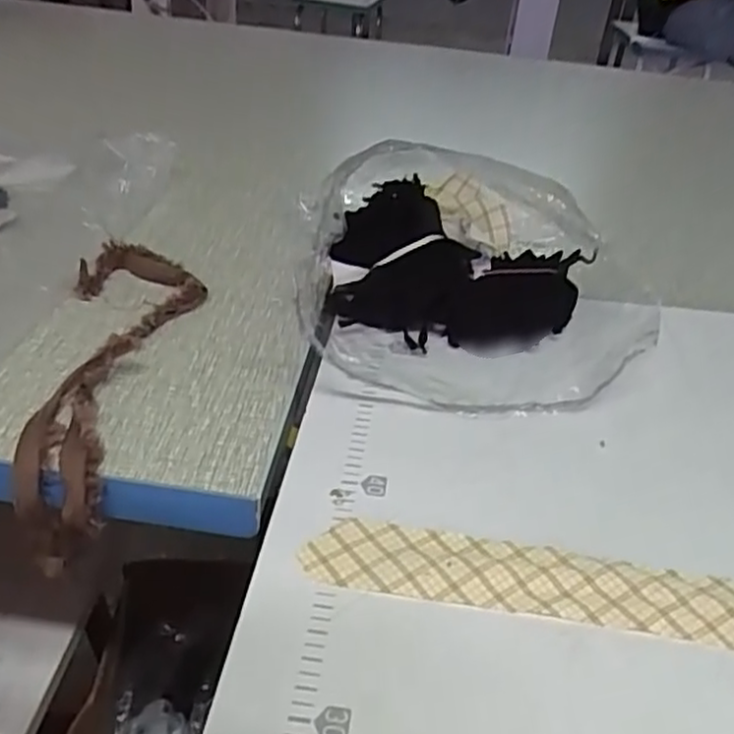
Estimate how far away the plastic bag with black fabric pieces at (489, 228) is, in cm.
39.4
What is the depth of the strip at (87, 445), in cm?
35.5
